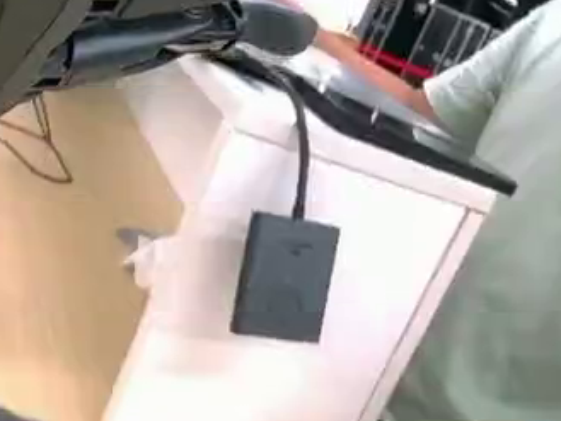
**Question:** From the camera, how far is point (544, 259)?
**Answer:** Somewhere near 667 mm.

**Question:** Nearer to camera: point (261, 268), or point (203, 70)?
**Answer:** Point (261, 268) is the nearer one.

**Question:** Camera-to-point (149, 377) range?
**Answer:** Maybe 477 mm.

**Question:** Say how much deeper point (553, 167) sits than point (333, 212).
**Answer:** My estimate is 211 mm.

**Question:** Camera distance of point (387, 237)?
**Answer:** The depth is 495 mm.

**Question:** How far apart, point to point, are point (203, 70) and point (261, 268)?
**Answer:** About 148 mm.

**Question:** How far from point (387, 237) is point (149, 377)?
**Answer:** 177 mm or so.

